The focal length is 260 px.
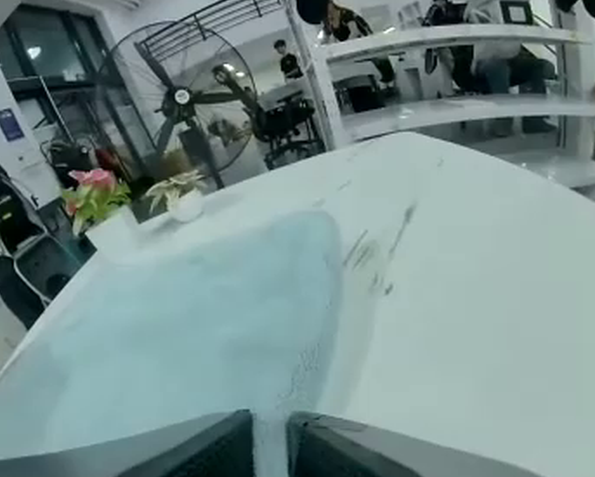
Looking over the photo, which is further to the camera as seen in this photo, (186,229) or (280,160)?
(280,160)

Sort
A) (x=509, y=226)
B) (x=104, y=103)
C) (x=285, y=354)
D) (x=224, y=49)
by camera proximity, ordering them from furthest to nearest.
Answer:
(x=224, y=49), (x=104, y=103), (x=509, y=226), (x=285, y=354)

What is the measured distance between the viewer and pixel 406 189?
0.921 ft

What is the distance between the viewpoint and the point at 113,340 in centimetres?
19.0

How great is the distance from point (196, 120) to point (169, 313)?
126.9 cm

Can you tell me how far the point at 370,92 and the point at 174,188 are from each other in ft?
8.29

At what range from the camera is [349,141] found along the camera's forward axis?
118.5 cm

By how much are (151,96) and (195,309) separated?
7.19m

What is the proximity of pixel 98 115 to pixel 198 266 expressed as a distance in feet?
18.97

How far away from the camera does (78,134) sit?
348.1 cm

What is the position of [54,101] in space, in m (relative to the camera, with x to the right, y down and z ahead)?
(-3.748, -2.400, 3.073)

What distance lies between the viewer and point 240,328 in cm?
16.1

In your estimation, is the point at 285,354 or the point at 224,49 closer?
the point at 285,354

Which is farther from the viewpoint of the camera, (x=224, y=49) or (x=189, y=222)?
(x=224, y=49)

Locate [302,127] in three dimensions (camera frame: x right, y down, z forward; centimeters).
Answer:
(6.7, -120.3, 281.3)

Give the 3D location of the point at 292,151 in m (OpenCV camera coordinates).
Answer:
(-0.047, -0.928, 2.800)

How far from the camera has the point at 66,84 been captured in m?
3.30

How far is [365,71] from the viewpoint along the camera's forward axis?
87.37 inches

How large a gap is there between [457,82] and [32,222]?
13.746ft

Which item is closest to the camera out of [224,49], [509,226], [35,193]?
[509,226]

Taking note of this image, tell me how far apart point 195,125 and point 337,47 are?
0.74 metres

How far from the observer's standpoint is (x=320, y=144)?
8.980 feet

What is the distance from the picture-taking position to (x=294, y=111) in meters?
2.44
